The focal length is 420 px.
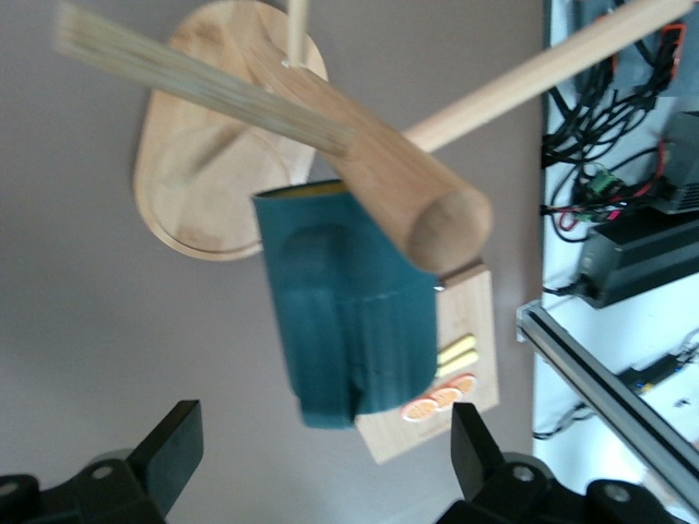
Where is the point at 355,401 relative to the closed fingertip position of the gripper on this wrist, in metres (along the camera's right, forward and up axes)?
(0.011, 0.000, 0.010)

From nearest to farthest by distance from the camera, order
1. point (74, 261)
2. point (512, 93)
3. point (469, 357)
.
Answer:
1. point (512, 93)
2. point (74, 261)
3. point (469, 357)

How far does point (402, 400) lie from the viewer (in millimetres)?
174

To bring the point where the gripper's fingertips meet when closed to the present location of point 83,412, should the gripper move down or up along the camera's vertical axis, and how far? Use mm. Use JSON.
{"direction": "down", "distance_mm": 97}

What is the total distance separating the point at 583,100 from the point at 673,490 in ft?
1.356

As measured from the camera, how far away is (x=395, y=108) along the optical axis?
0.391 m

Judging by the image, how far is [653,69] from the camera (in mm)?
434

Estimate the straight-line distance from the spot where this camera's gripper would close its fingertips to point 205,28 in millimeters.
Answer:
281

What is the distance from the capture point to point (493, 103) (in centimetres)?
12.5

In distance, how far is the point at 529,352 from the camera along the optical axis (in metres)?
0.713

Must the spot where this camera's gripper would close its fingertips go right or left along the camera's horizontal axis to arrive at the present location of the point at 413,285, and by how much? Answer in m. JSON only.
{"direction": "right", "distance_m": 0.033}

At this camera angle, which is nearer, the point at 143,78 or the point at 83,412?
the point at 143,78

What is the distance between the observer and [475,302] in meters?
0.562

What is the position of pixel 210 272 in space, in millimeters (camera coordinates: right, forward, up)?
(-141, 417, -6)

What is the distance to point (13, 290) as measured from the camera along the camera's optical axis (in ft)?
1.183

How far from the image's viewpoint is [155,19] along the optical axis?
11.48 inches

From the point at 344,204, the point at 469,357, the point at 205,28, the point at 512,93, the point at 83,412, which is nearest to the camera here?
the point at 512,93

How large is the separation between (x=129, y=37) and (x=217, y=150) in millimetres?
274

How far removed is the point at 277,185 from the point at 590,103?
1.123 feet

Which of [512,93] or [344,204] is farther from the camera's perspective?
[344,204]

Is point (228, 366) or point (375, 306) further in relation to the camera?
point (228, 366)

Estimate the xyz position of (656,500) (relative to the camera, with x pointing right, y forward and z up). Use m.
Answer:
(0.069, 0.095, -0.053)

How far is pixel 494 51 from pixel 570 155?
175 millimetres

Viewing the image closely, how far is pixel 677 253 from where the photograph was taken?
1.999 feet

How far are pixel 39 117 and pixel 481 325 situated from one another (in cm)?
53.5

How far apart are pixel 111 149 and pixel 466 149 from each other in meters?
0.330

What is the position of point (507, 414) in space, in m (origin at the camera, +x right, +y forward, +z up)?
(0.298, 0.815, -0.286)
